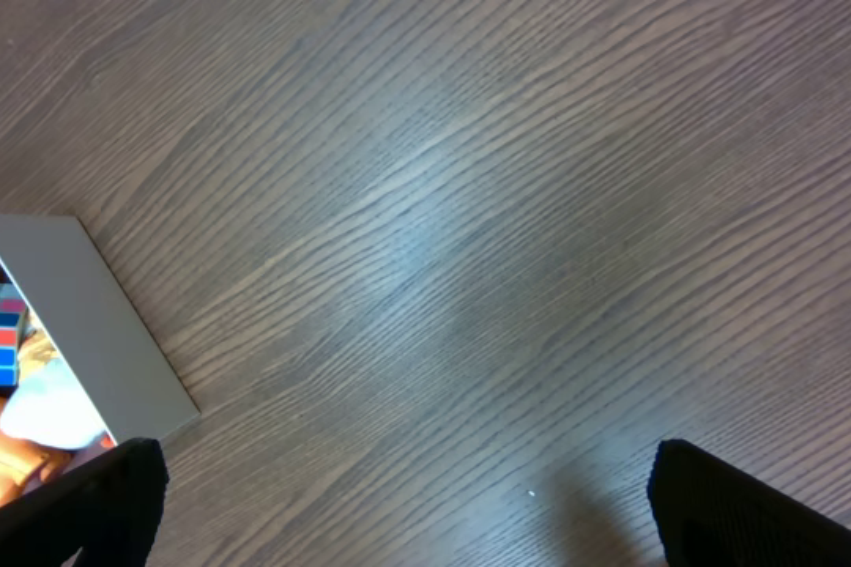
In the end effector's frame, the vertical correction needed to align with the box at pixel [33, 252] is 5.6cm down.
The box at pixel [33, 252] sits 36.1cm from the gripper's fingertips.
